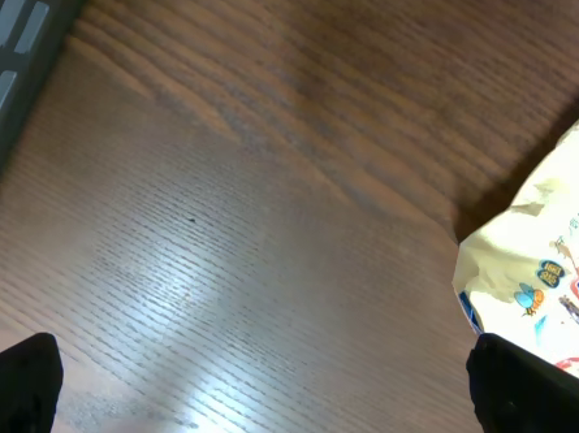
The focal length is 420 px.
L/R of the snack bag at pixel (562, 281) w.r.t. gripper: Right.
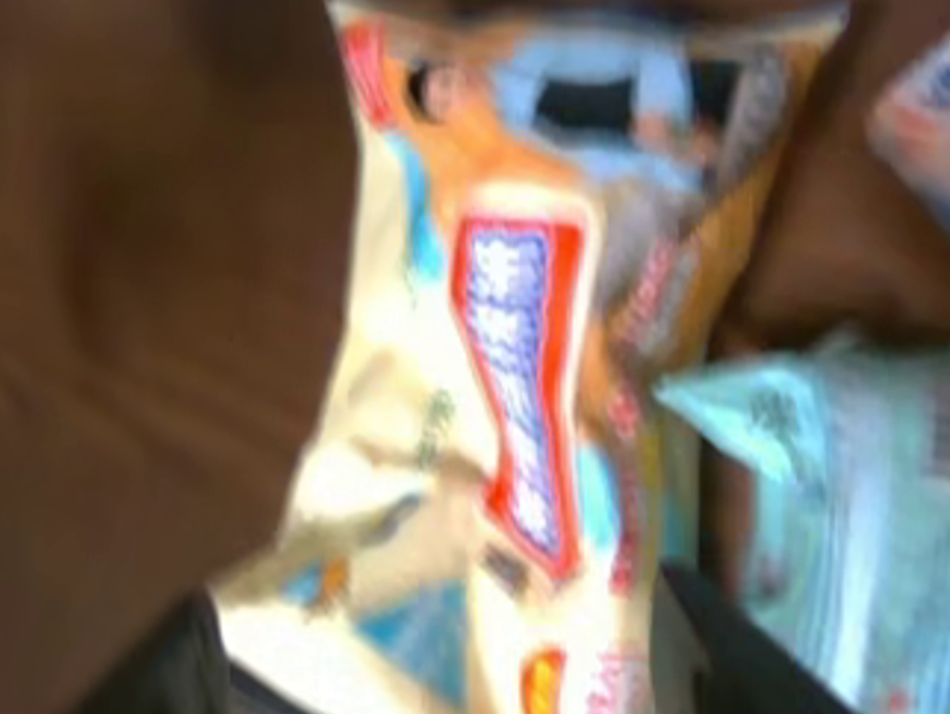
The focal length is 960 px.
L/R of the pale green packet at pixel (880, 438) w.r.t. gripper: Right.
